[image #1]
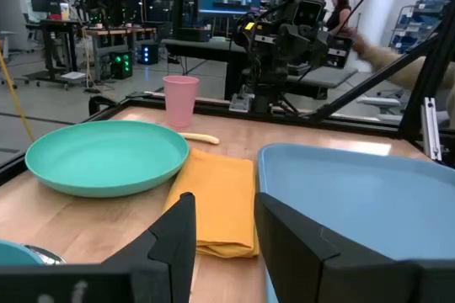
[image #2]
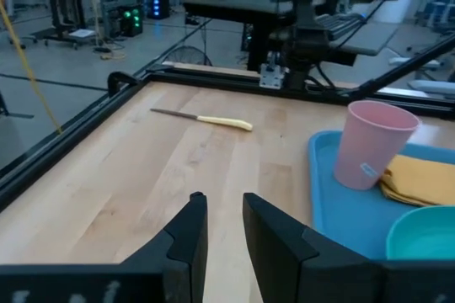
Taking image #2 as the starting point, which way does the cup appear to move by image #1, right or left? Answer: left
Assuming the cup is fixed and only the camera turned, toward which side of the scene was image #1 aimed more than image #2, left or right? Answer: right
